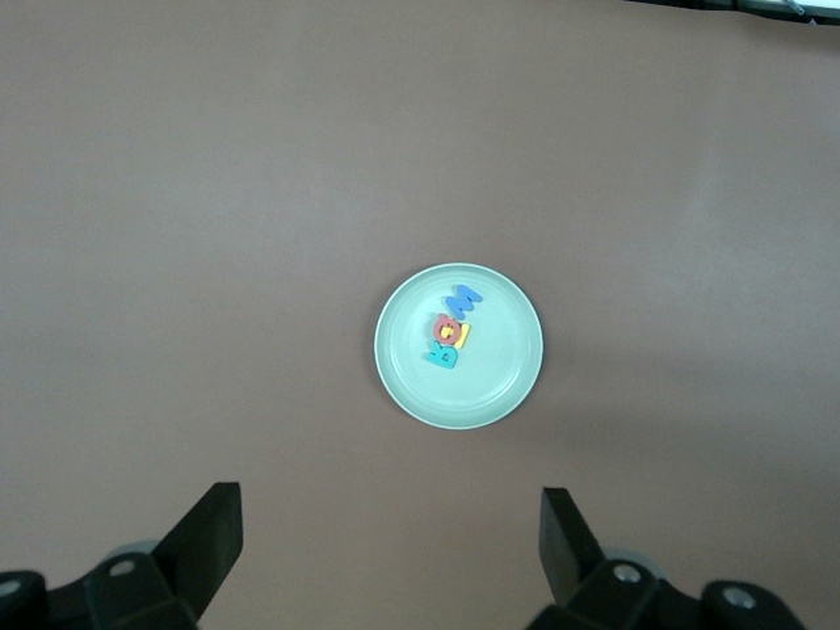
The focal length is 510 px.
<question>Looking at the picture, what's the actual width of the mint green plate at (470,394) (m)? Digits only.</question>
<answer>0.200</answer>
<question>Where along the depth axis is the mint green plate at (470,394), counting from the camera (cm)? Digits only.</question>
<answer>62.6</answer>
